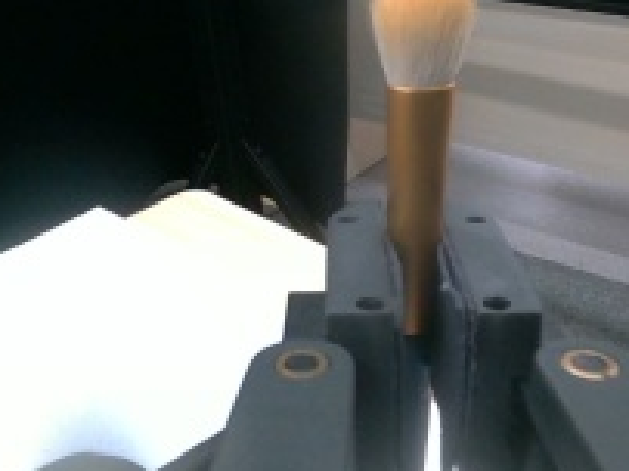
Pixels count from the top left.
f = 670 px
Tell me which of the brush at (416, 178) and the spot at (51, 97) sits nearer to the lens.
brush at (416, 178)

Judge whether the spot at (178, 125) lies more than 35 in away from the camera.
Yes

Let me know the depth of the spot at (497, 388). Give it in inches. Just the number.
3.1

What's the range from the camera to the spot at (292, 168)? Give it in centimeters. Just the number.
151.0

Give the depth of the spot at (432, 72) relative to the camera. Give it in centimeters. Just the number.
8.5

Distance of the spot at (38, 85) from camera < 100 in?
Yes

